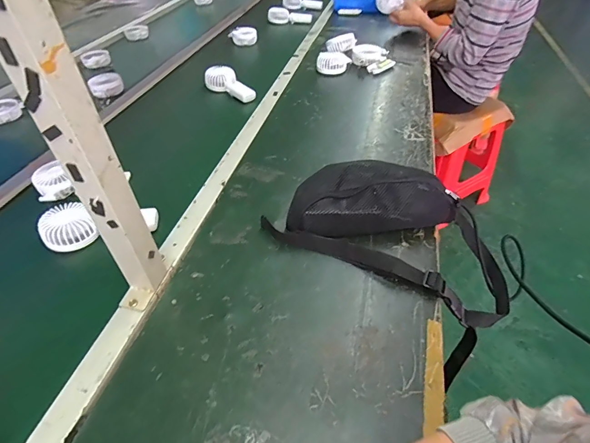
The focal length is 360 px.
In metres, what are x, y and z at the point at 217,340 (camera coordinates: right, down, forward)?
(-0.103, 0.158, 0.472)

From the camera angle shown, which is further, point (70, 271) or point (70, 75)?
point (70, 271)

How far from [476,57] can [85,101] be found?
3.873 ft

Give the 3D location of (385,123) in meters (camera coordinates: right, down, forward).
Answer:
(0.220, -0.239, 0.865)

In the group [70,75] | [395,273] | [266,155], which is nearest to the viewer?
[70,75]

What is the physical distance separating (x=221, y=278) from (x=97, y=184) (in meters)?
0.23

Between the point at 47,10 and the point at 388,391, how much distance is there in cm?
50.3

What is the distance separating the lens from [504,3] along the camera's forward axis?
3.331 feet

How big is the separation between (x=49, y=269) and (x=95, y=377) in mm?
230

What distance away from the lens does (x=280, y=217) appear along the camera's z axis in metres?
0.63

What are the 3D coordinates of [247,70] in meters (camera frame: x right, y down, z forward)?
(-0.176, -0.563, 1.328)

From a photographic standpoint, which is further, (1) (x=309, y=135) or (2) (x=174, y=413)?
(1) (x=309, y=135)

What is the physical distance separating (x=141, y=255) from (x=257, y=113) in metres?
0.53

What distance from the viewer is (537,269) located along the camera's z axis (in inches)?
51.23

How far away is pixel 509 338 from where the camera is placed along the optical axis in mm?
1168

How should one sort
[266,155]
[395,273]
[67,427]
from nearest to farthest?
[67,427] → [395,273] → [266,155]

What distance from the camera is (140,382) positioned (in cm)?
43.4

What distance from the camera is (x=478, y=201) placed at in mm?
1603

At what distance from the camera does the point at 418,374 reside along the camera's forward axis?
426 mm

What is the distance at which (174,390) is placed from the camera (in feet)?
1.40

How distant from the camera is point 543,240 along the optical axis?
1.54 meters

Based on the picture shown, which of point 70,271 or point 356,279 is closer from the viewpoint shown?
point 356,279

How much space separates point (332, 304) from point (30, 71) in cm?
42.2
